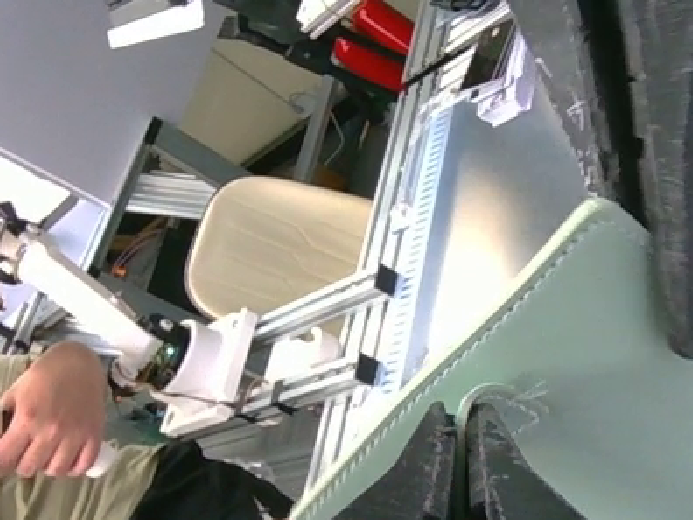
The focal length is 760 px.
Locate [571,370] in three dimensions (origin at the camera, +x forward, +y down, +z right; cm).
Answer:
(14.3, 2.2, 4.4)

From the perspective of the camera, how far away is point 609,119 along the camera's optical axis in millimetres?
143

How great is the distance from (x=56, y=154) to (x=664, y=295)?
2.193 m

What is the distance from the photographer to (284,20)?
5.139 feet

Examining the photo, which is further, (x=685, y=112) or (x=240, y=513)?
(x=240, y=513)

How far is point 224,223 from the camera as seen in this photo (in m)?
1.473

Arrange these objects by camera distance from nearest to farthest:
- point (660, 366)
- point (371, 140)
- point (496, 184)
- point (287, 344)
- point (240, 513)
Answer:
point (660, 366) < point (496, 184) < point (287, 344) < point (240, 513) < point (371, 140)

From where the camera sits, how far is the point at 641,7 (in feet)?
0.416

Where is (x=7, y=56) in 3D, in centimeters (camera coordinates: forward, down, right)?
(212.0, -51.0, -84.5)

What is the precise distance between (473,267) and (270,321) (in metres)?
0.329

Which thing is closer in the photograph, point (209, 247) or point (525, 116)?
point (525, 116)

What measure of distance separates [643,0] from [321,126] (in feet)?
8.872

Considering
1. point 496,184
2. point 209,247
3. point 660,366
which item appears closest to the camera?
point 660,366

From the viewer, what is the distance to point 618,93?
0.144 meters

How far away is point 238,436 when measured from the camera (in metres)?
1.066

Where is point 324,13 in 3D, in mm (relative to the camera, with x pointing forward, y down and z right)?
(1409, -438, -32)

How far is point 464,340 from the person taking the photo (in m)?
0.145

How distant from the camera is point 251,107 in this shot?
325.8cm

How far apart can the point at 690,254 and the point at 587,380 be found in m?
0.032

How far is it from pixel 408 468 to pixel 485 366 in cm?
4.7

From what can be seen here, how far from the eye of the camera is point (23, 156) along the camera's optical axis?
6.934ft

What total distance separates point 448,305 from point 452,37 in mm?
435

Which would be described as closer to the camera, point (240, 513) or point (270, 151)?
point (240, 513)
